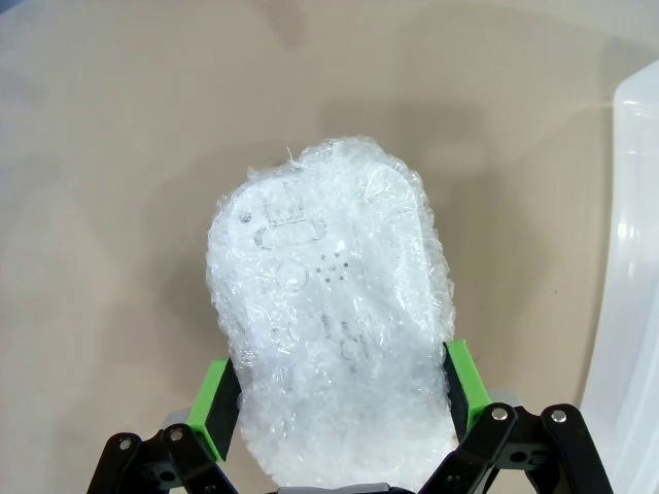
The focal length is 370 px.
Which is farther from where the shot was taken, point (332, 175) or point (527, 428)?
point (332, 175)

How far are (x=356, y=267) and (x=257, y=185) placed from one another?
42 millimetres

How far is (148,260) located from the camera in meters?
0.18

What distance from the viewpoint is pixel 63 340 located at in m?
0.19

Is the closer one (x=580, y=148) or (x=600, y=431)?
(x=580, y=148)

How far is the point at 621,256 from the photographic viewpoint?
7.26 inches

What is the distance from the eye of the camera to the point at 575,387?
196mm

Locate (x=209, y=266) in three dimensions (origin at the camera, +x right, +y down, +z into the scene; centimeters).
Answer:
(-4.3, 0.4, 12.7)

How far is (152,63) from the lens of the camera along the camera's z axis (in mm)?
163

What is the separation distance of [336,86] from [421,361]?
0.421 feet

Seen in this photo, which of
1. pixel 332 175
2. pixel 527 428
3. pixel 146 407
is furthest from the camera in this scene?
pixel 146 407

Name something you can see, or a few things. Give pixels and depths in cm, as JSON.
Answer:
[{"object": "wrapped clock", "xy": [330, 319], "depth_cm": 12.3}]

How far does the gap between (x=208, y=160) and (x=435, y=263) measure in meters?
0.12

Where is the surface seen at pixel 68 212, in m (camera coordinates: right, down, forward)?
(-0.152, -0.023, 0.177)

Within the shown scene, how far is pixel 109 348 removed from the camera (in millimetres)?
191

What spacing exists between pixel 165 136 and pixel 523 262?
19.8 centimetres

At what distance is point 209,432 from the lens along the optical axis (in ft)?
0.32

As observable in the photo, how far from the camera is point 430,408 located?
0.12 meters
